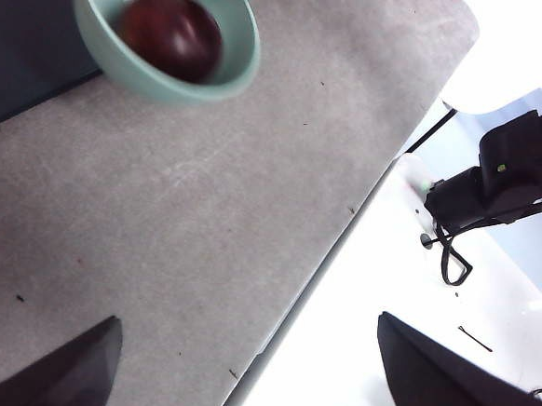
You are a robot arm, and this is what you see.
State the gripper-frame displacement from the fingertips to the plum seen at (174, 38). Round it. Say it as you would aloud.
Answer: Two inches to the left, three inches up, eight inches forward
